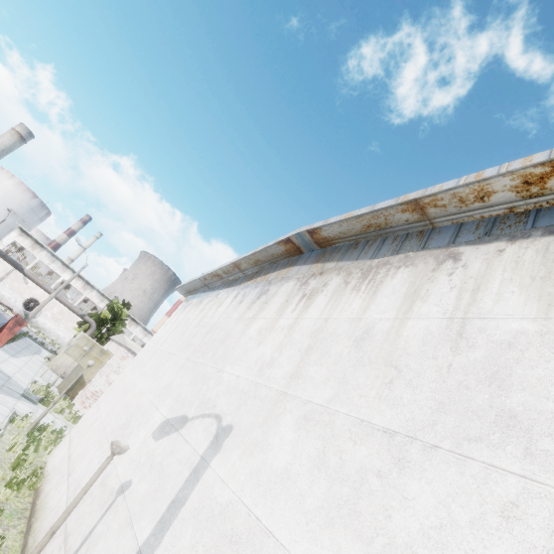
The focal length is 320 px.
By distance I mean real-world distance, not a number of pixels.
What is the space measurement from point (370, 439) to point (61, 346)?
55640mm

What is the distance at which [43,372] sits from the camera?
2397 centimetres

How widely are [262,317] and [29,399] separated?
16373 mm

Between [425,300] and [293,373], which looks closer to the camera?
[425,300]

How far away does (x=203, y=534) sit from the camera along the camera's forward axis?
3636 mm

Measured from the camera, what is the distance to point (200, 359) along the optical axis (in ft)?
25.2

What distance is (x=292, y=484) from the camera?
10.9ft

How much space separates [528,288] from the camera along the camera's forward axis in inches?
126

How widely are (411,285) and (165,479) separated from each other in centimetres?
484

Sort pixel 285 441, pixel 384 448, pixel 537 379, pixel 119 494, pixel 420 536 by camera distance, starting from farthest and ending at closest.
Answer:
1. pixel 119 494
2. pixel 285 441
3. pixel 384 448
4. pixel 537 379
5. pixel 420 536

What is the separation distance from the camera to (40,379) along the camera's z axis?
21413 millimetres

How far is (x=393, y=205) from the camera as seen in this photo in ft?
17.0

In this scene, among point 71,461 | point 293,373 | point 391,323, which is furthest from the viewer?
point 71,461

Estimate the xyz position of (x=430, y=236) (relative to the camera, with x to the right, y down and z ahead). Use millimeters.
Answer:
(2321, -598, 4924)

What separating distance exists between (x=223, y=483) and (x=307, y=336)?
239cm

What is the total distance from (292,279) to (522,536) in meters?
5.74

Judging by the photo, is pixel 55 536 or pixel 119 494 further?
pixel 55 536

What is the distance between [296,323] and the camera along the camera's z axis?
228 inches

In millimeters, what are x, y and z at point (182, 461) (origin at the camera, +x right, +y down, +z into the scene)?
(-1543, 3001, 5029)

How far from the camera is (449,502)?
2.33 metres

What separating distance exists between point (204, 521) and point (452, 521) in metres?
2.91

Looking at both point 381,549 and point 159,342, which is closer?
point 381,549

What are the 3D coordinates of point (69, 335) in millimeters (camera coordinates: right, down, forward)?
(-31748, 8990, 47368)
